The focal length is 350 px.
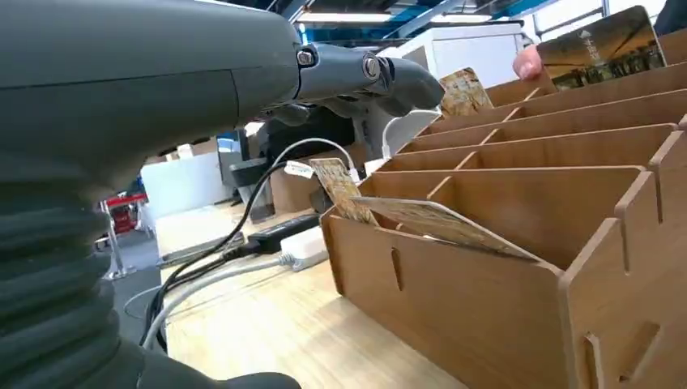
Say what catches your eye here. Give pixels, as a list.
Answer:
- card (603, 44)

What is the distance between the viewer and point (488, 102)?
0.654 feet

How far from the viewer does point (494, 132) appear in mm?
174

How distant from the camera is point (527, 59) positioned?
182 mm
